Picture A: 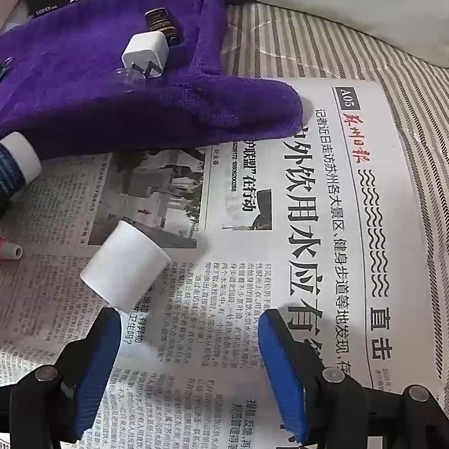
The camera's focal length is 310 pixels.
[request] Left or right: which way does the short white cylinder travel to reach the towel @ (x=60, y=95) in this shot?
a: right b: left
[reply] b
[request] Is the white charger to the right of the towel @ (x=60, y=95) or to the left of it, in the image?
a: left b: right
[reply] b
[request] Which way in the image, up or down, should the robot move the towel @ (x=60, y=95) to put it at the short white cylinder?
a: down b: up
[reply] a
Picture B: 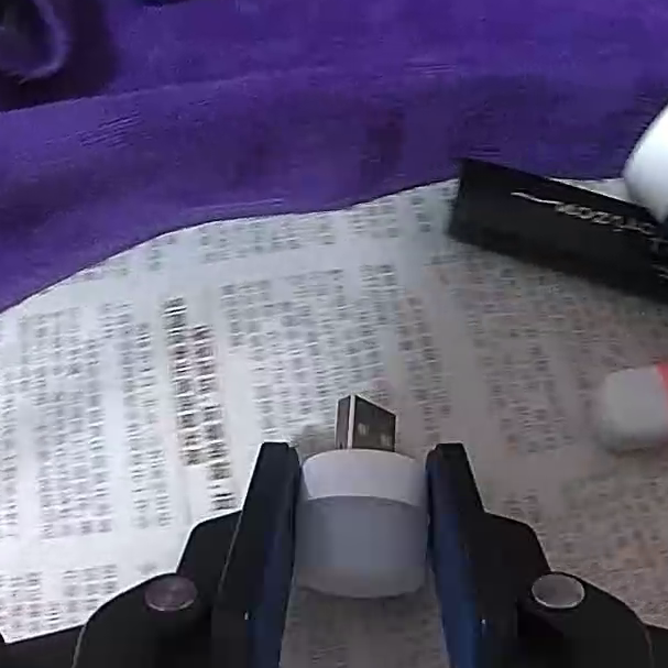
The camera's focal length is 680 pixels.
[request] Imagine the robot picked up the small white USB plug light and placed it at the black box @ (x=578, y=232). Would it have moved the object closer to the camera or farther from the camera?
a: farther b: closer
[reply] a
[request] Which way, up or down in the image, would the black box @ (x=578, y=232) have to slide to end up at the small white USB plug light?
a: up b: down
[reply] b
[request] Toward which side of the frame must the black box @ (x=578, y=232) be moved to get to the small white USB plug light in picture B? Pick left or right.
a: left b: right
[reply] a
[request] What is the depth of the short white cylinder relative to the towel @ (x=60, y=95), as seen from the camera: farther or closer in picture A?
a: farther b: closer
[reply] b
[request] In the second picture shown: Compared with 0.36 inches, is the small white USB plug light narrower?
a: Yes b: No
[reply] b
